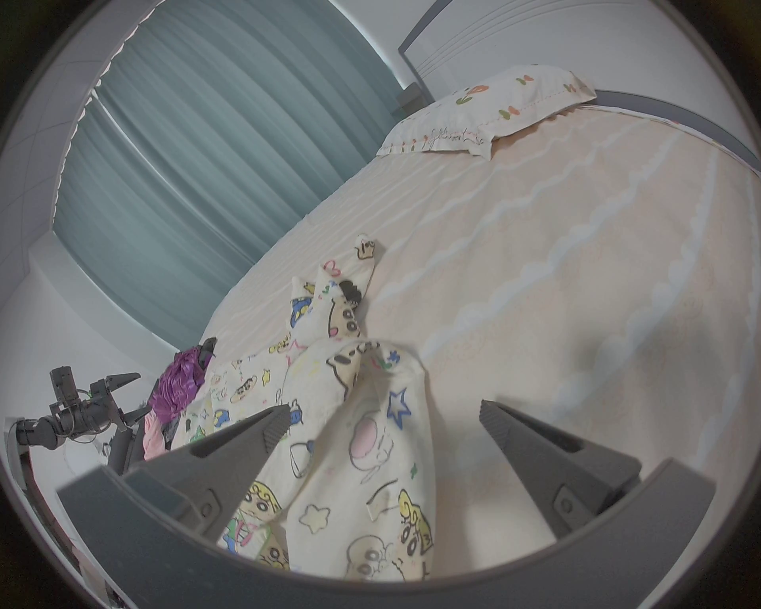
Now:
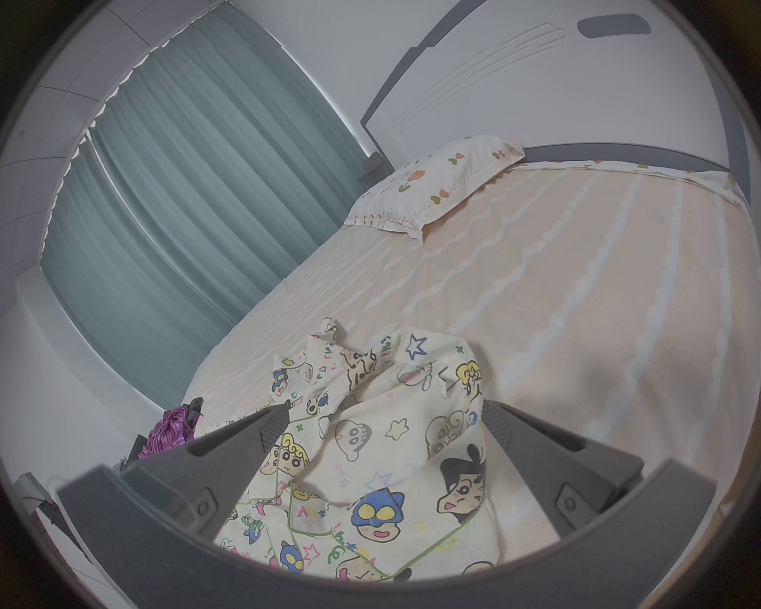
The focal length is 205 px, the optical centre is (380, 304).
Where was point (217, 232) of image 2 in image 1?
[235, 168]
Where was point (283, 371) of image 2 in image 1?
[307, 302]
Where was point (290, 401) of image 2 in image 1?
[315, 335]
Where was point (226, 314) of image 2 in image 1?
[245, 255]
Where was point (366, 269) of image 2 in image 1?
[413, 188]
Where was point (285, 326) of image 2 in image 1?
[309, 255]
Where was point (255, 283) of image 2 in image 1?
[276, 222]
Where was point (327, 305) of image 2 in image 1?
[362, 228]
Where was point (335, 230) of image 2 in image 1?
[364, 164]
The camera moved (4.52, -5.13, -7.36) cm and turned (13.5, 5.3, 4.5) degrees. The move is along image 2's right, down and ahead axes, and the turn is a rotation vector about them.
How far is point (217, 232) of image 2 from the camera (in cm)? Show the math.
Same point in image 1: (235, 168)
Lens distortion: too large to triangulate
Estimated depth ≈ 118.3 cm
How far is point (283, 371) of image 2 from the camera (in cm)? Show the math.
Same point in image 1: (307, 302)
Lens distortion: too large to triangulate
Estimated depth ≈ 31.6 cm
